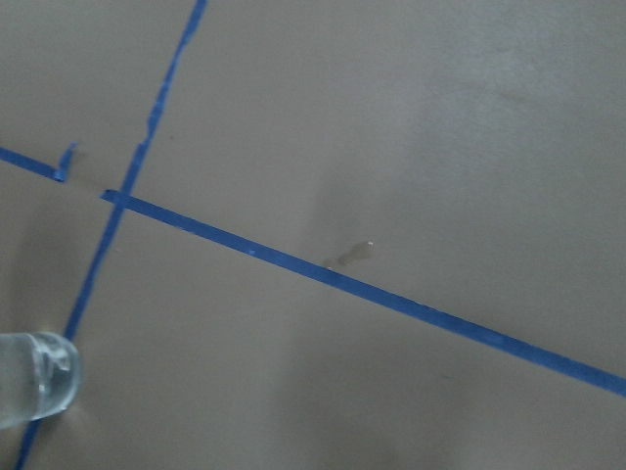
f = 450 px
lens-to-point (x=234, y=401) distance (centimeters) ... 30.8
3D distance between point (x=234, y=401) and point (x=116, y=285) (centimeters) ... 12.3
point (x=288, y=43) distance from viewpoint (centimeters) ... 33.5
